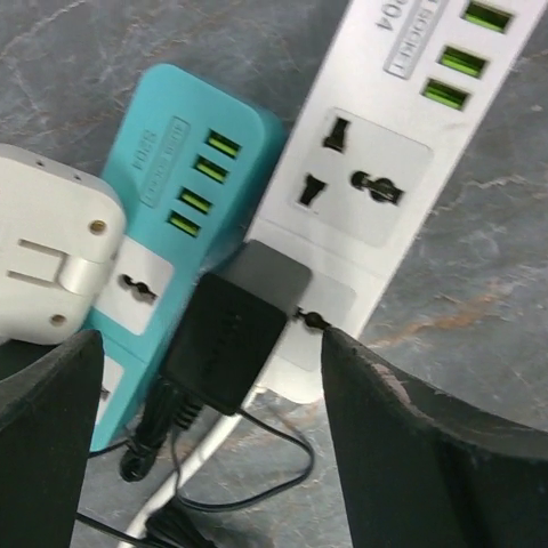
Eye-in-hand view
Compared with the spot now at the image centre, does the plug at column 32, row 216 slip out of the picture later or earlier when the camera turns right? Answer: earlier
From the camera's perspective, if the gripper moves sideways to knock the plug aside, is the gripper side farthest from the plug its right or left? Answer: right
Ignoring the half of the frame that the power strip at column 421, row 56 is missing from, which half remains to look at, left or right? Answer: right
